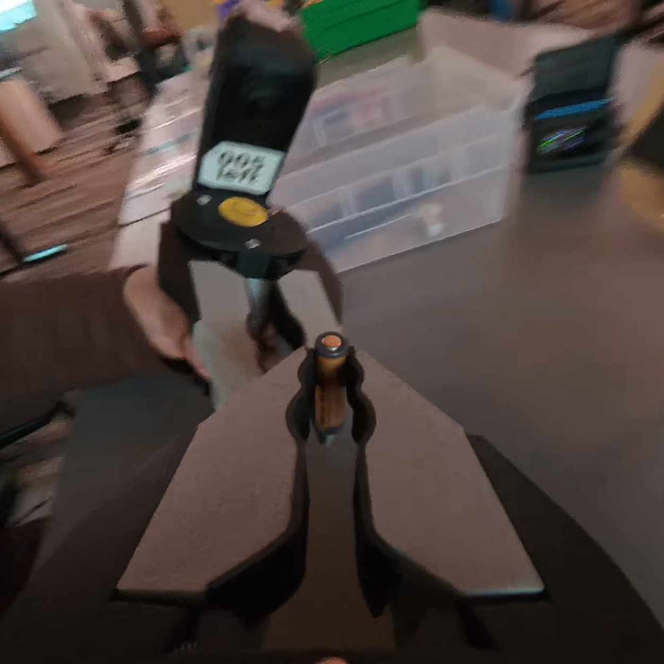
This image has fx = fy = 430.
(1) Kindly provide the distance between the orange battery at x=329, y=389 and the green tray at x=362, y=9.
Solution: ~121.8 cm.
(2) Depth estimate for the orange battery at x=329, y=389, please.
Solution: ~13.6 cm.
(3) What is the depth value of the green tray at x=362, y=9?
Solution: ~110.1 cm.
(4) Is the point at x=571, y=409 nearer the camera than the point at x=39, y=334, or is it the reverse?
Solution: The point at x=571, y=409.
